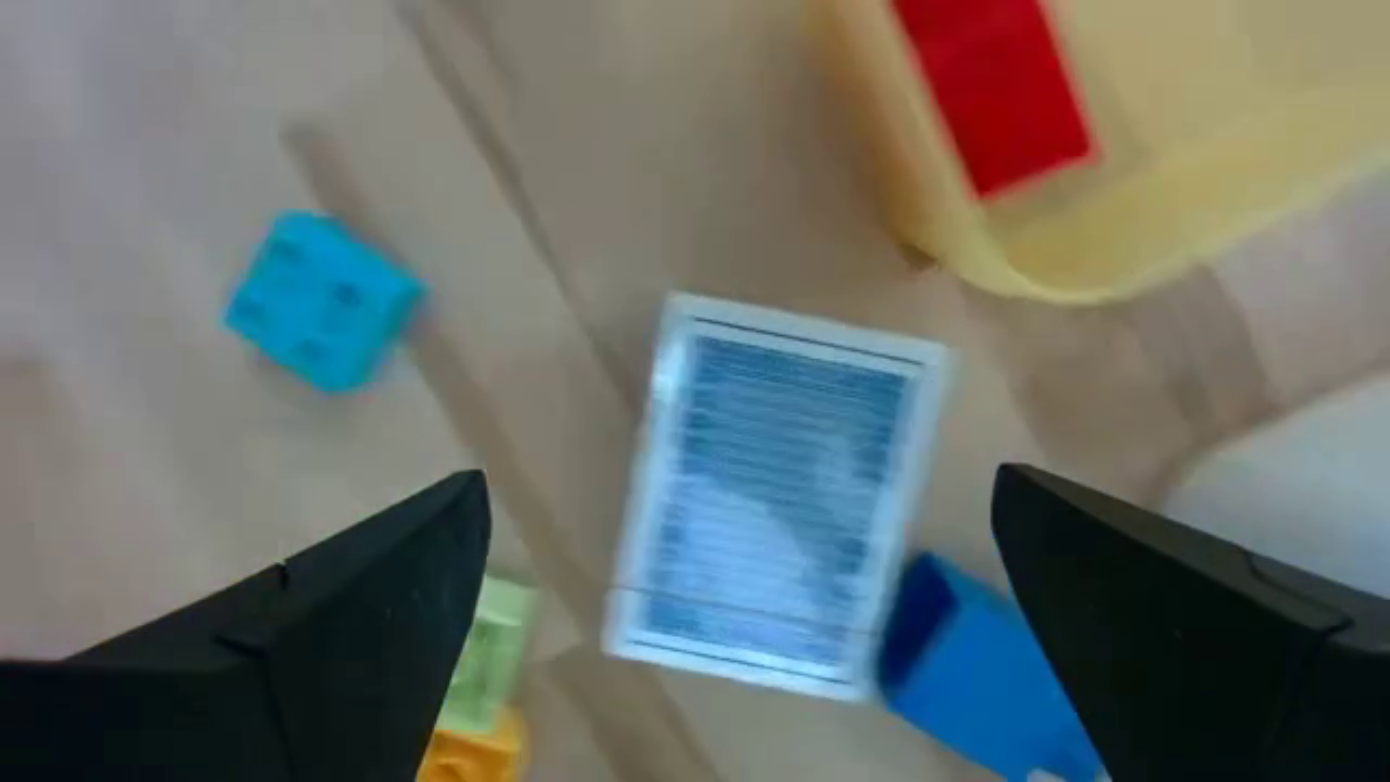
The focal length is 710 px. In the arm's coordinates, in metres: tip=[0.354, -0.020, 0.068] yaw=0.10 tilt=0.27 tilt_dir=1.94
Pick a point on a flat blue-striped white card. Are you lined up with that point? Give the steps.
Flat blue-striped white card: at (774, 498)
Spot straight below the gripper: (756, 441)
Gap right in the image ≈ 0.004 m
Gap up in the image ≈ -0.014 m
Image right, in the arm's axes = (cos(yaw), sin(yaw)) = (cos(0.10), sin(0.10)) = (0.995, 0.100)
Image up, in the arm's axes = (-sin(yaw), cos(yaw)) = (-0.100, 0.995)
Move = gap right × image right + gap up × image up = 0.004 × (0.995, 0.100) + (-0.014) × (-0.100, 0.995) = (0.005, -0.014) m
New position = tip + move = (0.354, -0.020) + (0.005, -0.014) = (0.359, -0.034) m
Distance to move = √(0.005² + (-0.014)²) = 0.015 m
Lined up (within 0.02 m)? 0.015 < 0.02, so yes
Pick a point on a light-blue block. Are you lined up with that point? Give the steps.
Light-blue block: at (320, 303)
Spot straight below the gripper: (756, 441)
Gap right in the image ≈ -0.102 m
Gap up in the image ≈ 0.032 m
Image right, in the arm's axes = (cos(yaw), sin(yaw)) = (cos(0.10), sin(0.10)) = (0.995, 0.100)
Image up, in the arm's axes = (-sin(yaw), cos(yaw)) = (-0.100, 0.995)
Move = gap right × image right + gap up × image up = -0.102 × (0.995, 0.100) + 0.032 × (-0.100, 0.995) = (-0.105, 0.022) m
New position = tip + move = (0.354, -0.020) + (-0.105, 0.022) = (0.249, 0.002) m
Distance to move = √((-0.105)² + 0.022²) = 0.107 m
Lined up (within 0.02 m)? 0.107 ≥ 0.02, so no
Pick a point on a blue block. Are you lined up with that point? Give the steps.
Blue block: at (971, 648)
Spot straight below the gripper: (756, 441)
Gap right in the image ≈ 0.049 m
Gap up in the image ≈ -0.045 m
Image right, in the arm's axes = (cos(yaw), sin(yaw)) = (cos(0.10), sin(0.10)) = (0.995, 0.100)
Image up, in the arm's axes = (-sin(yaw), cos(yaw)) = (-0.100, 0.995)
Move = gap right × image right + gap up × image up = 0.049 × (0.995, 0.100) + (-0.045) × (-0.100, 0.995) = (0.053, -0.040) m
New position = tip + move = (0.354, -0.020) + (0.053, -0.040) = (0.407, -0.060) m
Distance to move = √(0.053² + (-0.040)²) = 0.066 m
Lined up (within 0.02 m)? 0.066 ≥ 0.02, so no
